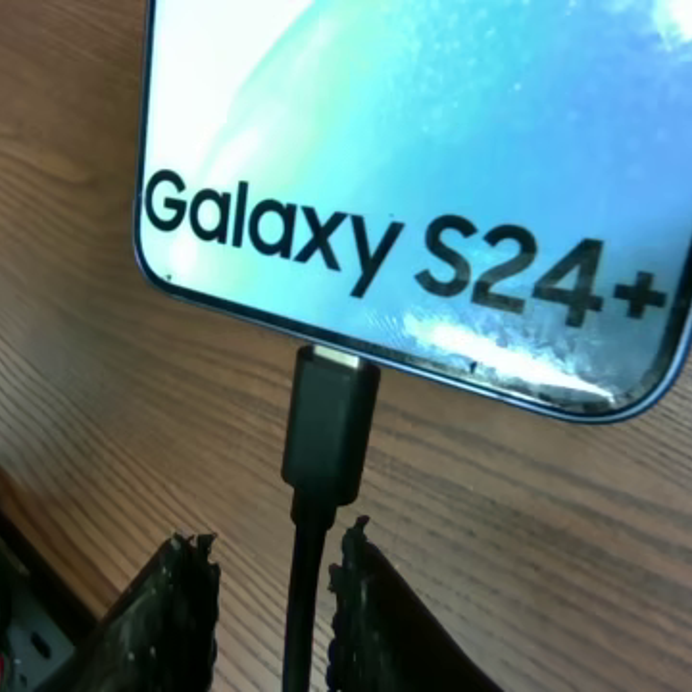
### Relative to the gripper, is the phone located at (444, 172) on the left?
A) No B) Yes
A

